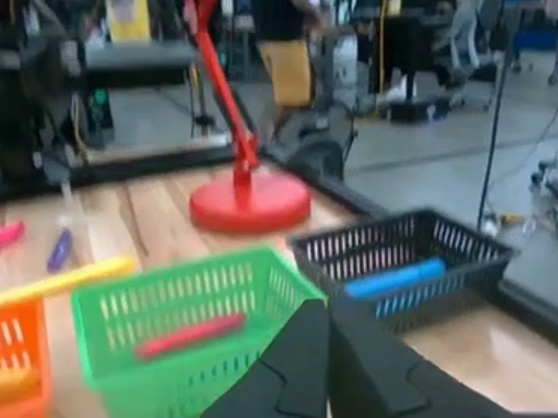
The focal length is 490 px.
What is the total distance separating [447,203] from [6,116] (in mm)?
2455

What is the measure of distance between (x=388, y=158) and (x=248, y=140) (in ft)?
9.906

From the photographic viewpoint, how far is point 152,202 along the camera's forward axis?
0.654m

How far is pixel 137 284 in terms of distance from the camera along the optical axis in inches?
14.07

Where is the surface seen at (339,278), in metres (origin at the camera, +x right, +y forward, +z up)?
(0.054, 0.437, -0.063)

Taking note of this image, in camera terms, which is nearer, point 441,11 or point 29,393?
point 29,393

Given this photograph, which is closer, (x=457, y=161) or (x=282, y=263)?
(x=282, y=263)

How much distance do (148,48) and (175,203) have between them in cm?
69.7

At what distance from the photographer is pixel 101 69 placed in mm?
977

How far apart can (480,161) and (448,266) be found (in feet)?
10.495

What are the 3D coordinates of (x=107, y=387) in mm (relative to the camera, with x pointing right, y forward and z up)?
(-90, 252, -94)

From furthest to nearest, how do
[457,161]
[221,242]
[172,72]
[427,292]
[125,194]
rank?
[457,161] → [172,72] → [125,194] → [221,242] → [427,292]

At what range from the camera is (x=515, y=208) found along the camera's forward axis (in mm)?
2631

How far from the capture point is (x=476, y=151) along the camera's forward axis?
3.595m

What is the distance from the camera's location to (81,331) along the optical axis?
0.296m

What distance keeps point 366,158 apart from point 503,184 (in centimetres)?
93.9

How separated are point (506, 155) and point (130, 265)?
3446mm

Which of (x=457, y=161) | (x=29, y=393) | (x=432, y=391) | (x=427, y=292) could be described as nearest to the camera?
(x=432, y=391)

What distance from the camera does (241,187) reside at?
2.007 ft

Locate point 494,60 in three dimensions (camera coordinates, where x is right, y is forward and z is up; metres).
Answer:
(2.091, 4.810, 1.434)

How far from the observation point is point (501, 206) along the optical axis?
266.0 centimetres

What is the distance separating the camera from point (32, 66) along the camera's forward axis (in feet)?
1.626

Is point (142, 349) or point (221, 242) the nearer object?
point (142, 349)
